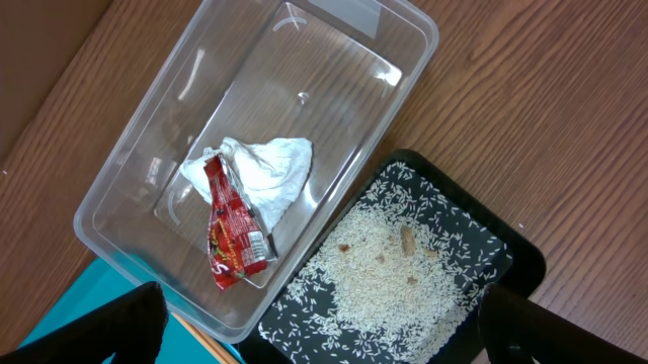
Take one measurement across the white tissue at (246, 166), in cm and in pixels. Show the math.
Real size: about 11.3 cm
Edge pixels: (206, 148), (300, 191)
Size in pixels = sqrt((300 - 206)^2 + (191 - 148)^2) = 103 px
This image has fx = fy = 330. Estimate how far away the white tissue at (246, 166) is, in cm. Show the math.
Depth = focal length * real size / size in pixels = 330 * 11.3 / 103 = 36.2 cm
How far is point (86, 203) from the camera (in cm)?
28.3
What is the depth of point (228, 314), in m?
0.37
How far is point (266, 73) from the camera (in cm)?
37.1
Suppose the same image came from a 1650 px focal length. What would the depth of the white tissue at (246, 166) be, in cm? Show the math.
Depth = focal length * real size / size in pixels = 1650 * 11.3 / 103 = 181.0 cm
